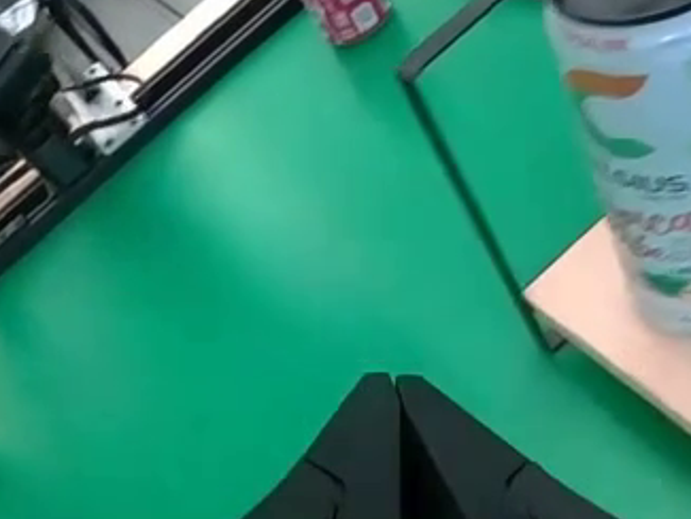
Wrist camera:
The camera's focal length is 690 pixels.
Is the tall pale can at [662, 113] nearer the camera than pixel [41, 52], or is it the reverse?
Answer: It's the tall pale can at [662, 113].
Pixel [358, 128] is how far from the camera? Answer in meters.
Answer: Roughly 0.553 meters from the viewpoint.
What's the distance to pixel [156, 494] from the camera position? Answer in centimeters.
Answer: The depth is 41.8 centimeters.
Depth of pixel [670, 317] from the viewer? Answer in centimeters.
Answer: That's 27.0 centimeters.
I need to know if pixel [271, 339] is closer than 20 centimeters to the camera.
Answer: No.
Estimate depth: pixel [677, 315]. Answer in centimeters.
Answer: Close to 26.6 centimeters.
